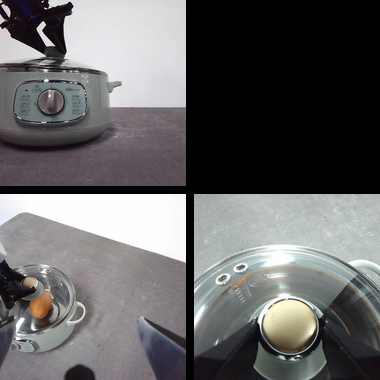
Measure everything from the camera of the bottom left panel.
Query: What's the distance between the gripper's fingertips and the pot at [54, 333]? A rough figure will do. Tell me briefly.
Result: It measures 34 cm.
Query: The potato at [41, 305] is on the left or the right of the end effector? Tell me briefly.
Result: For the potato at [41, 305], it's left.
Query: Along the approach direction, how far is the potato at [41, 305] past the fingertips? A rough figure will do. Tell me briefly.
Result: Roughly 35 cm.
